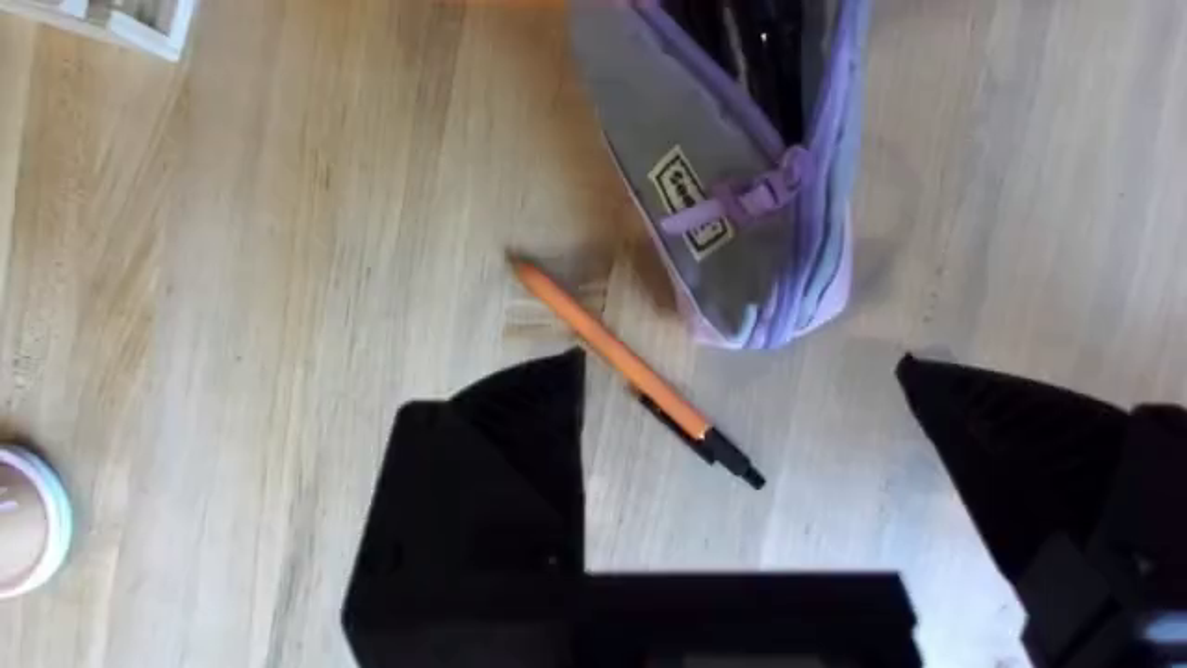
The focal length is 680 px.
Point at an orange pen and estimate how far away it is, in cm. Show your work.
Location: (622, 368)
Edge pixels: (509, 261), (758, 486)
Size in pixels = √((758 − 509)² + (486 − 261)²) = 336 px
Physical size ≈ 15.4 cm
Depth = focal length × physical size / size in pixels = 680 × 15.4 / 336 = 31.2 cm
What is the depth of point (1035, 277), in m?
0.29
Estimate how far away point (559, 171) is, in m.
0.31
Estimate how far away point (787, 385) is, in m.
0.30
